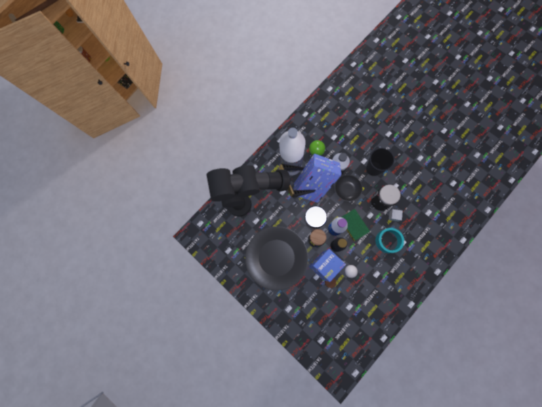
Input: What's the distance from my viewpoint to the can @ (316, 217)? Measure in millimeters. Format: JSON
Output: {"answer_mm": 1170}
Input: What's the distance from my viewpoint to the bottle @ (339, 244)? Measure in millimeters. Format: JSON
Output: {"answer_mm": 1050}
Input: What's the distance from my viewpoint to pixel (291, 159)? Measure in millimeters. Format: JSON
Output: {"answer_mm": 1068}
